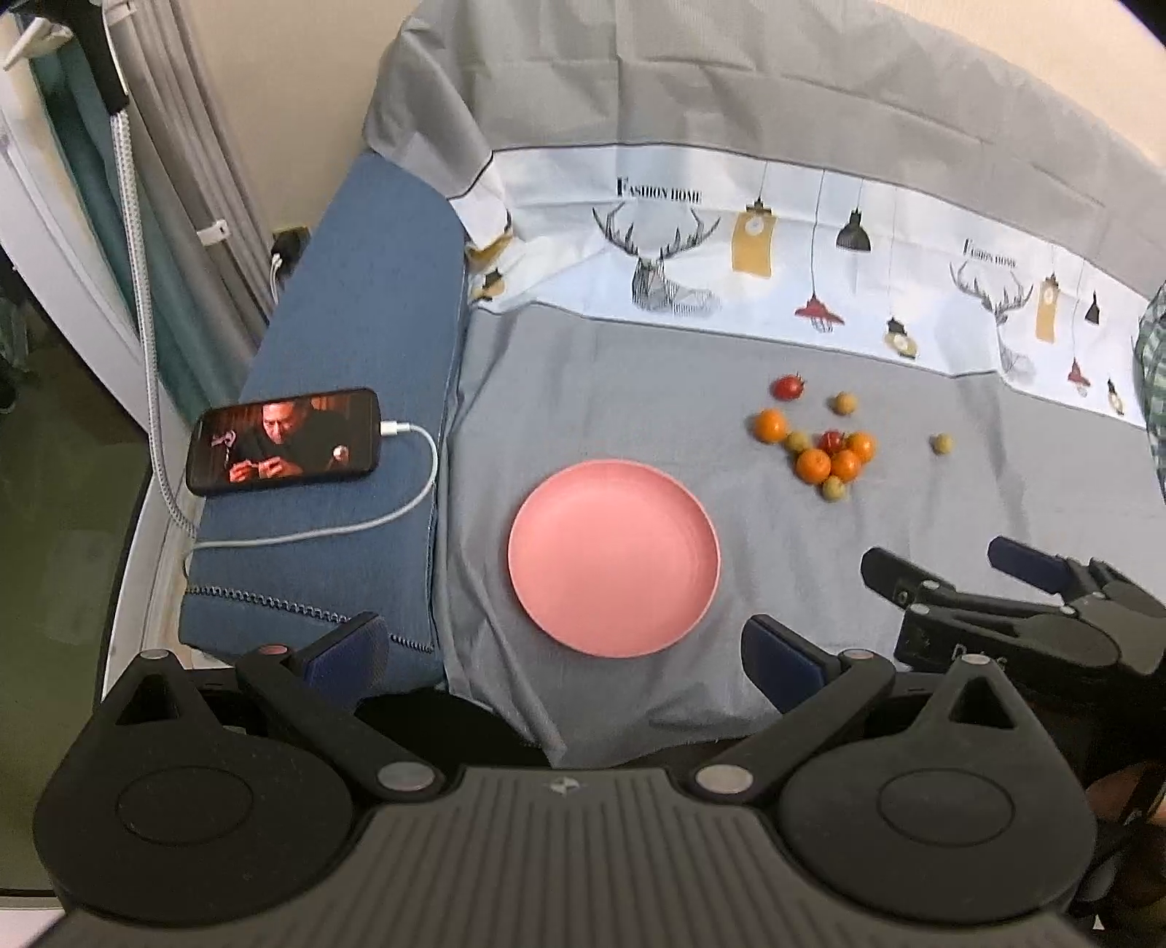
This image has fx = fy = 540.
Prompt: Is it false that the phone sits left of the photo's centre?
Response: no

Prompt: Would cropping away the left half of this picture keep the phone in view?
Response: no

